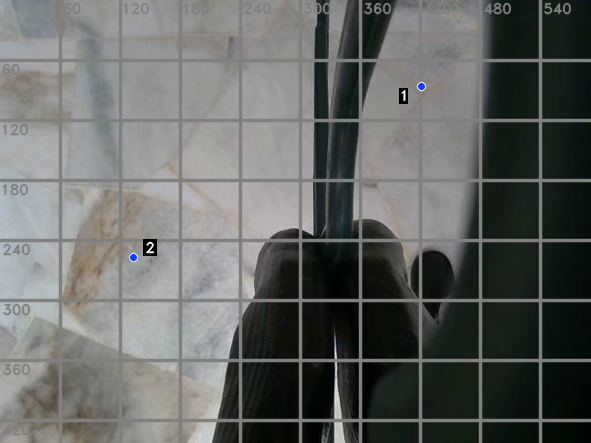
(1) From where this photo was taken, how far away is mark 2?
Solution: 764 millimetres.
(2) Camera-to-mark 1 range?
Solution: 643 millimetres.
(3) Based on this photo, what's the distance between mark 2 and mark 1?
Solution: 641 millimetres.
